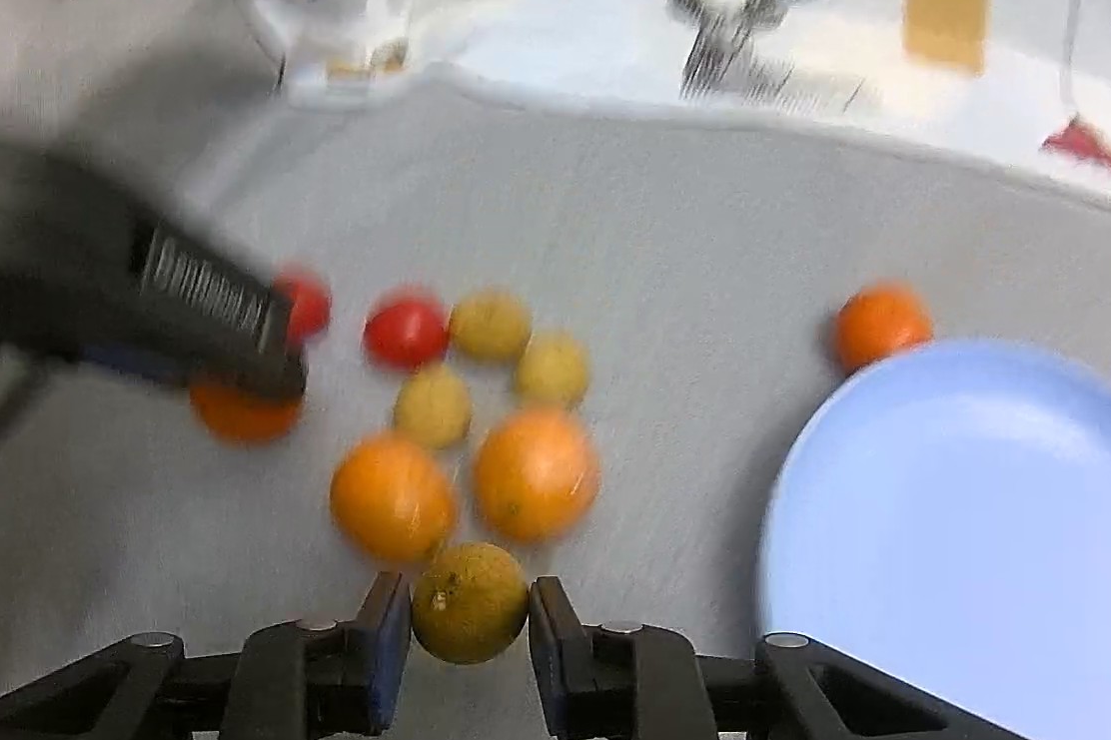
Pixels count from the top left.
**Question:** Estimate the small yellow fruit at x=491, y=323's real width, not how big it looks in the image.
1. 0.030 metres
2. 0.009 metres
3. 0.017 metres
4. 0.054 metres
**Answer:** 1. 0.030 metres

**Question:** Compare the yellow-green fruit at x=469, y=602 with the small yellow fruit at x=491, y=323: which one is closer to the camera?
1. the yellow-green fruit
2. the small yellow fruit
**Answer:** 1. the yellow-green fruit

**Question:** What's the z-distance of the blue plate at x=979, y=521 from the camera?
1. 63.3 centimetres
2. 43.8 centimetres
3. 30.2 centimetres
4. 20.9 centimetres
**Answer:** 4. 20.9 centimetres

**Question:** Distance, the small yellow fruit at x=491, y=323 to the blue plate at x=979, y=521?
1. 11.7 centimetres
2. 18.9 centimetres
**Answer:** 2. 18.9 centimetres

